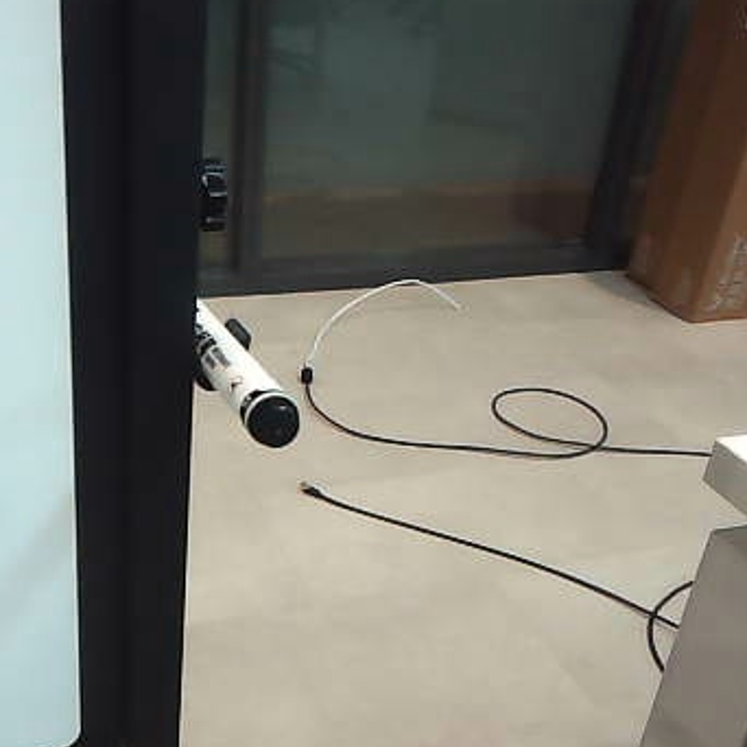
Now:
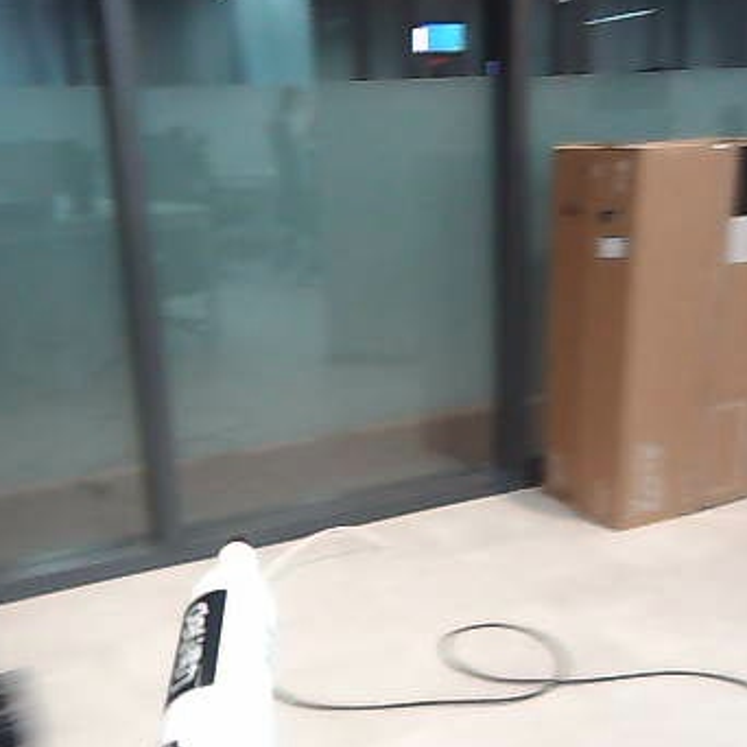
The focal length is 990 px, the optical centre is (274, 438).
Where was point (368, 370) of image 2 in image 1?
[470, 122]
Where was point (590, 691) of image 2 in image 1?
[627, 459]
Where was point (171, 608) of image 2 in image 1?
hidden
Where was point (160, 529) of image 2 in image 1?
[238, 258]
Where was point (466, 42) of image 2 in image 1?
out of view
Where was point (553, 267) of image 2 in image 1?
[688, 35]
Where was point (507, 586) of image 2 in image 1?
[568, 358]
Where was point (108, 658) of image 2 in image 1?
hidden
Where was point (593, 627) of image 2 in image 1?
[643, 407]
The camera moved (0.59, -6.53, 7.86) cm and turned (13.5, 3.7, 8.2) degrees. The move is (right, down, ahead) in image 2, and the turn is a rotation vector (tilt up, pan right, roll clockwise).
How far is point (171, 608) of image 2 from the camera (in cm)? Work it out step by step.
Same point in image 1: hidden, so can't triangulate
Estimated depth ≈ 233.1 cm
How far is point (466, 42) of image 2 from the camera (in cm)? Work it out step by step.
Same point in image 1: out of view, so can't triangulate
Estimated depth ≈ 260.9 cm
